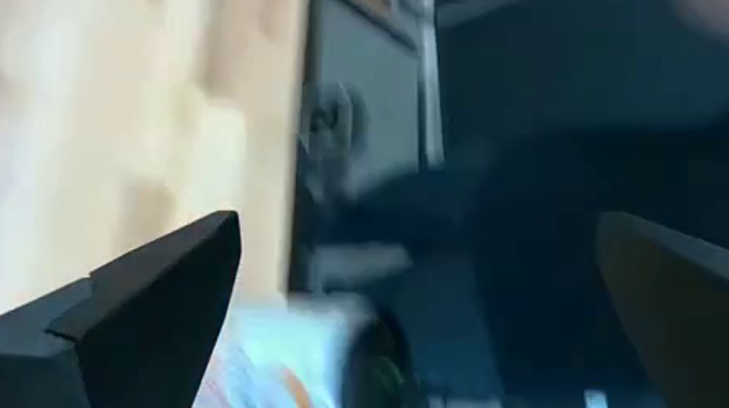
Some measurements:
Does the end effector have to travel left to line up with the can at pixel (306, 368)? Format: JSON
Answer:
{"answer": true}
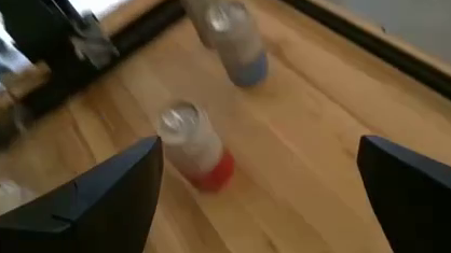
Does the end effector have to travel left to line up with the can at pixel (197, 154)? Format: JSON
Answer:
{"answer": true}
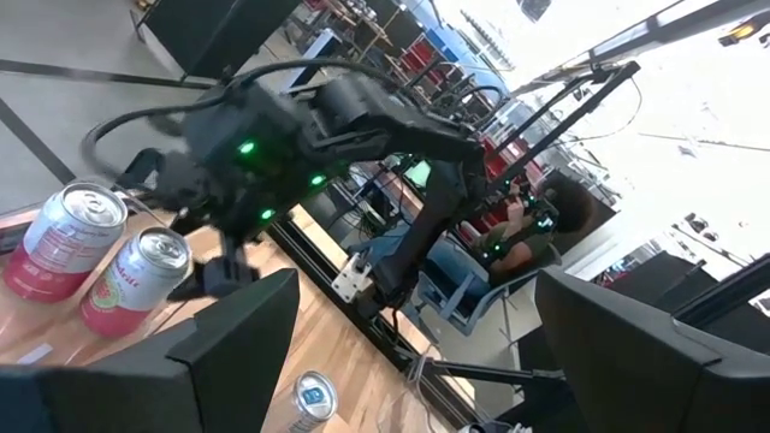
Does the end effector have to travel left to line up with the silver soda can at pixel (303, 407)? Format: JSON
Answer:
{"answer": true}
